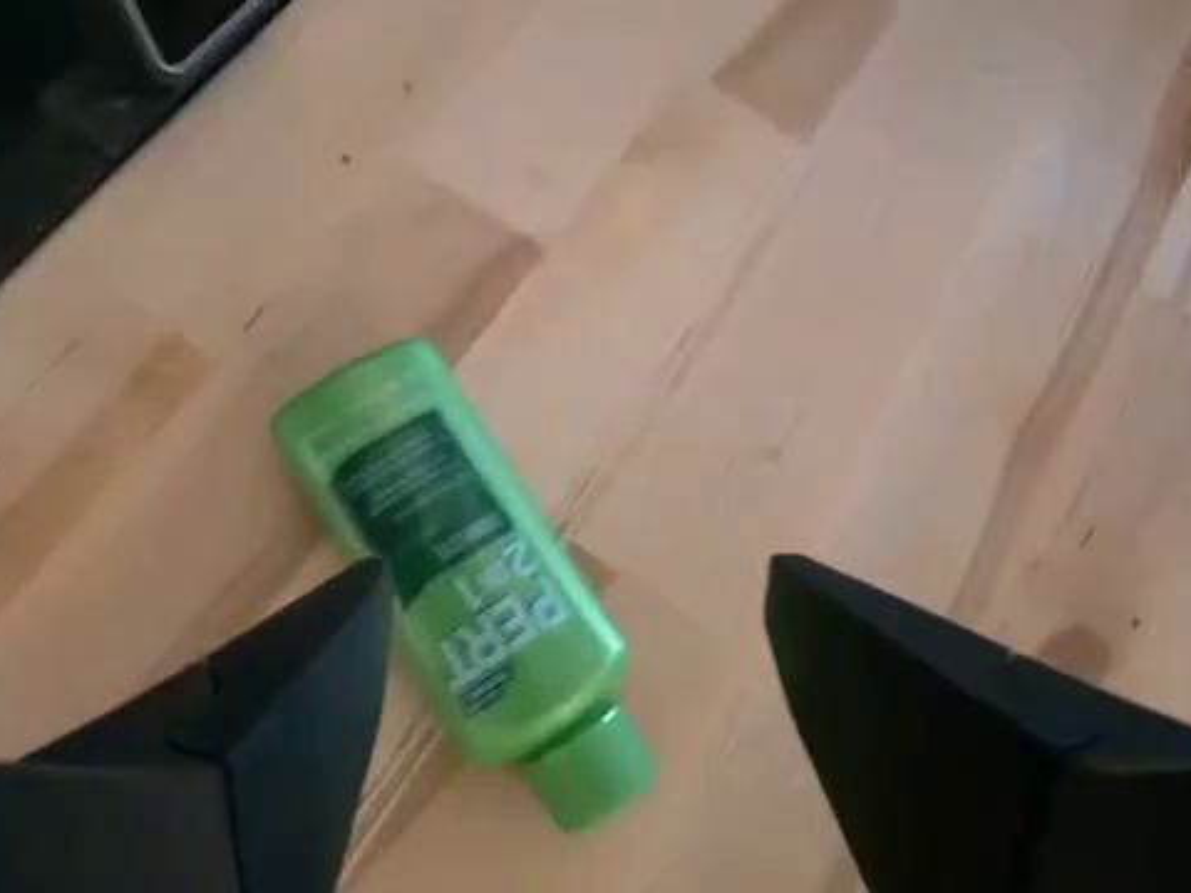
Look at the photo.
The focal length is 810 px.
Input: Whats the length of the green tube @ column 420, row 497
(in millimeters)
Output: 99 millimeters
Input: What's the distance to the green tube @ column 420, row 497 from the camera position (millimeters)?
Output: 152 millimeters
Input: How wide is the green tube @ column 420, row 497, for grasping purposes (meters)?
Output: 0.034 meters
